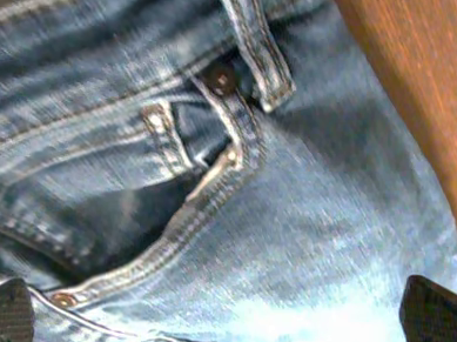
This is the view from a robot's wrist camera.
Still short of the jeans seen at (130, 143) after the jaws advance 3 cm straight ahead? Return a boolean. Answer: true
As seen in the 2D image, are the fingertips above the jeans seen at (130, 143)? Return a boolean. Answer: false
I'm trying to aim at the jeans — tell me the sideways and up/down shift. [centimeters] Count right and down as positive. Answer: -2.9, -2.3
